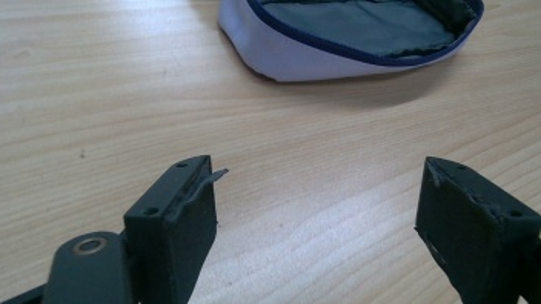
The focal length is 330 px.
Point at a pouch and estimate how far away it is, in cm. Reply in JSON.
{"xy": [306, 40], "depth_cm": 20.3}
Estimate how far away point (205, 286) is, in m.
0.150
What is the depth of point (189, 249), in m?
0.082
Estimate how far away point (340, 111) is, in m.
0.233
